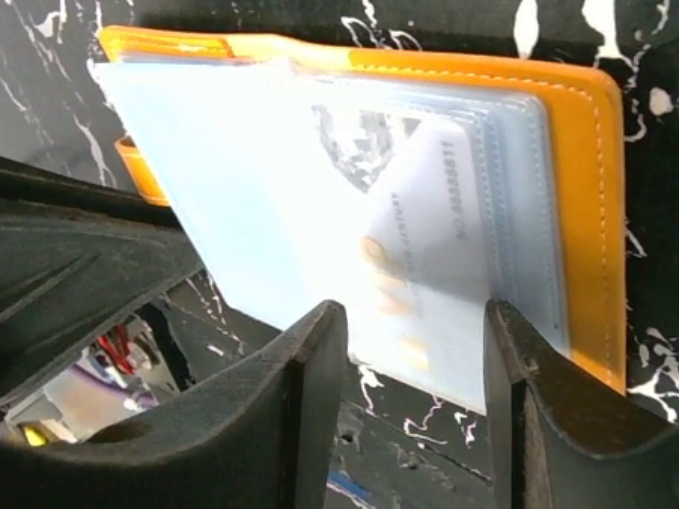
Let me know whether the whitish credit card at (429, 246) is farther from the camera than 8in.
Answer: No
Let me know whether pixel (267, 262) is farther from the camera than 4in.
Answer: Yes
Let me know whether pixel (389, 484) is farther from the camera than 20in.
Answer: No
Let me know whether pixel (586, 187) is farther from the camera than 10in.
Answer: No
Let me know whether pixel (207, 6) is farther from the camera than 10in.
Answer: No
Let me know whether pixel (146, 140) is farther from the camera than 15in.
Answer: No
